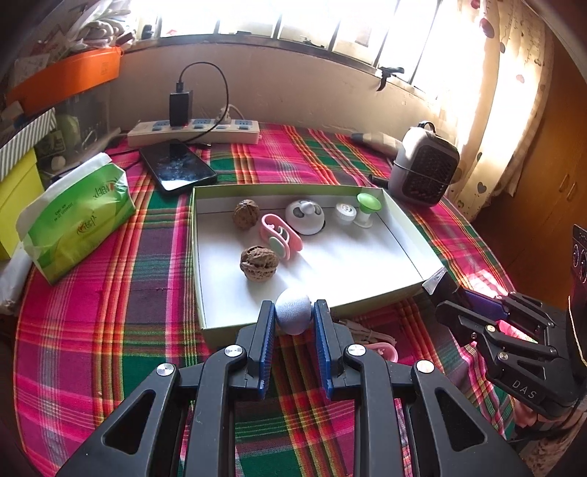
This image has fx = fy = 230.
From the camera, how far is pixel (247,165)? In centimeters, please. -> approx. 31.2 cm
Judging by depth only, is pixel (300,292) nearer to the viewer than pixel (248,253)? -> yes
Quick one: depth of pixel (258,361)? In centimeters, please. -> approx. 7.2 cm
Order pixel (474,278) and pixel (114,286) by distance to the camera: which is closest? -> pixel (114,286)
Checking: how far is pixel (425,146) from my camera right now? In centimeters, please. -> approx. 27.5 cm
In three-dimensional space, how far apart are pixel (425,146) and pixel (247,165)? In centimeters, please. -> approx. 27.2 cm
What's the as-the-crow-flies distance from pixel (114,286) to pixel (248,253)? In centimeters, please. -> approx. 12.5 cm
